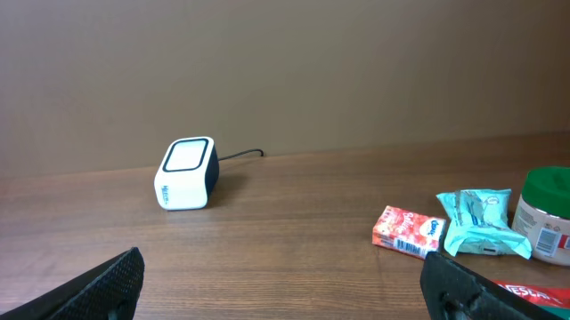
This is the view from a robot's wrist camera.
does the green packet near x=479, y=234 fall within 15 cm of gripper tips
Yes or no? No.
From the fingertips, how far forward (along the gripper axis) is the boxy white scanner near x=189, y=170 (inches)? ~14.1 in.
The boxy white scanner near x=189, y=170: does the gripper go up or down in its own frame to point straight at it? Down.
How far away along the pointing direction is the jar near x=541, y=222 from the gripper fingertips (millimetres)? ~167 mm.
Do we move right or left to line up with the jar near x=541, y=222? Right.
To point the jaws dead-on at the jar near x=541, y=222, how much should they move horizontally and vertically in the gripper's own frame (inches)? 10.3 in to the right / 4.3 in down.
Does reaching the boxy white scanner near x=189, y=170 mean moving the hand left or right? Left.
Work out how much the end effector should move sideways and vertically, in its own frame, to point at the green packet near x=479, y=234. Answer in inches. 8.2 in to the right / 5.0 in down.
